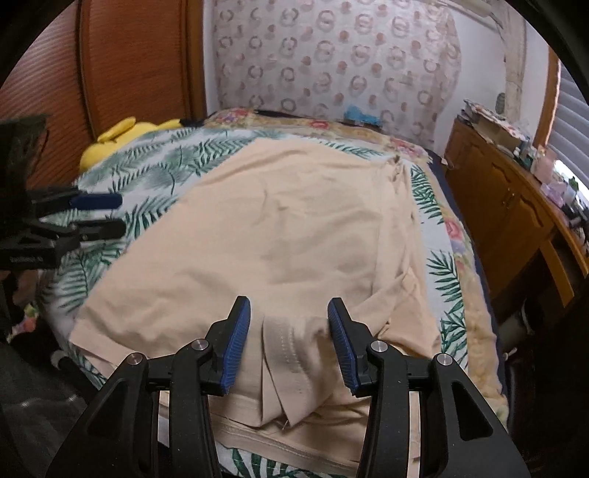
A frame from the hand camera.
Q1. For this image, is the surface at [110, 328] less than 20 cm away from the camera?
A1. yes

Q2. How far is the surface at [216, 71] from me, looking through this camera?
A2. 172.7 cm

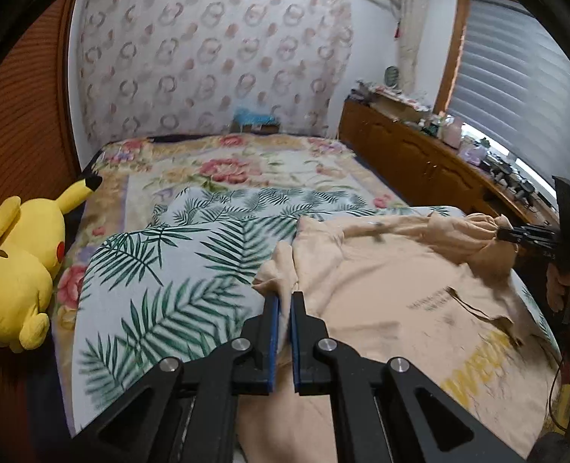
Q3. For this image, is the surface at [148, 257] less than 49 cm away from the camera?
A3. yes

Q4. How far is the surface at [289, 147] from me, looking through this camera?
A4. 122.3 cm

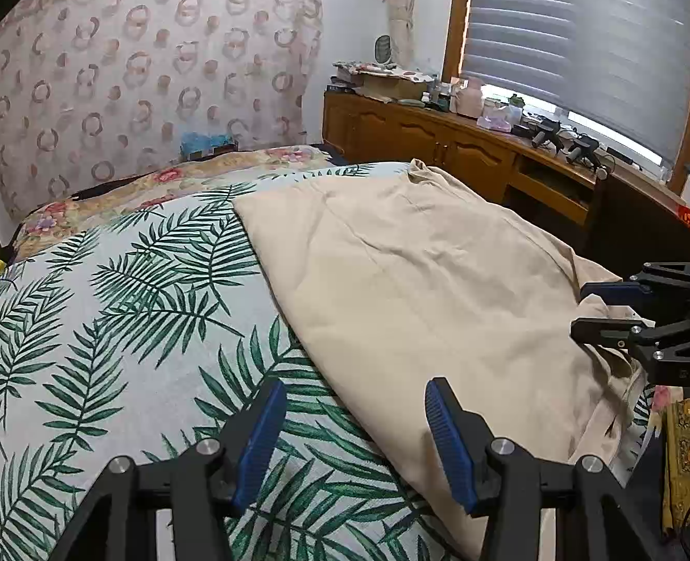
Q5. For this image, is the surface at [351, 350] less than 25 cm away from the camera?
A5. yes

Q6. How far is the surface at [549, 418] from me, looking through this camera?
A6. 13.1 cm

